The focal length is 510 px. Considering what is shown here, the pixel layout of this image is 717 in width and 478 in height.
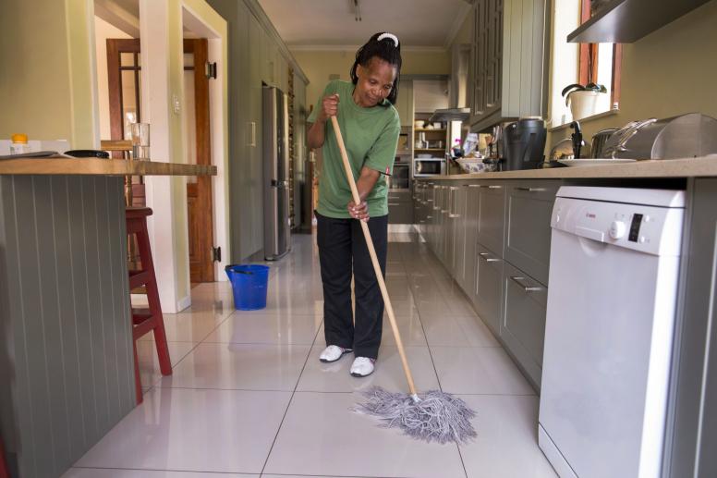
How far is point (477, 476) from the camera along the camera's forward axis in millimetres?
1424

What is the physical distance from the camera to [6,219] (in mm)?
1204

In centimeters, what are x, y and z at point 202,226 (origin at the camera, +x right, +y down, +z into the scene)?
(-118, -10, 387)

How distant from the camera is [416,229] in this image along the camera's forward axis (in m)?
7.56

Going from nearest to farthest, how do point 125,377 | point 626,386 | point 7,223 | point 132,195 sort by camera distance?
point 626,386, point 7,223, point 125,377, point 132,195

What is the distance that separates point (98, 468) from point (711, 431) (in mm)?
1494

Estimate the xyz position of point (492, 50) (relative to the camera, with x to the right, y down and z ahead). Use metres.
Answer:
(1.06, -1.49, 4.02)

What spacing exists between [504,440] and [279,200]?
3.82m

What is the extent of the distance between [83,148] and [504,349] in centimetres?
213

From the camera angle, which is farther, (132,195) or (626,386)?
(132,195)

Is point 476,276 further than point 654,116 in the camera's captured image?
Yes

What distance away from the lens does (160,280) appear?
10.0 ft

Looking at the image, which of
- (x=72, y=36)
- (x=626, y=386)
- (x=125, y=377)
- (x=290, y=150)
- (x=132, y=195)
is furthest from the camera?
(x=290, y=150)

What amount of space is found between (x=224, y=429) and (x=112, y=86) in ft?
9.90

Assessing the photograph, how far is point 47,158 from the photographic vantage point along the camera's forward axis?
1.23 m

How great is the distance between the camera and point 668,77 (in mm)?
2047

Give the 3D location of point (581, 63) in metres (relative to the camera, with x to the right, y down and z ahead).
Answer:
(1.44, -1.14, 3.29)

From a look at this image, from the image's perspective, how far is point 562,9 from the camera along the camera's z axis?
11.0ft

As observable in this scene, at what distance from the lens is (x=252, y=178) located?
14.9 ft

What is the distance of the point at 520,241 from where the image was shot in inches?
79.7

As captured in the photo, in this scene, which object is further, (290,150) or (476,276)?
(290,150)

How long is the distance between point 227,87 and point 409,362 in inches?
105

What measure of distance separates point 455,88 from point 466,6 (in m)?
1.03
